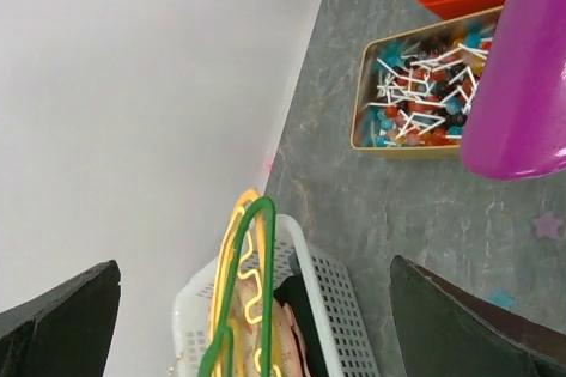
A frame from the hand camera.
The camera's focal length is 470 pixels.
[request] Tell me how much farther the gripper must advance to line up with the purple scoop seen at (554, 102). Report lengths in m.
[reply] ~0.026 meters
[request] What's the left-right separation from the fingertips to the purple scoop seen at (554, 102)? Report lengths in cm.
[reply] 8.4 centimeters to the right
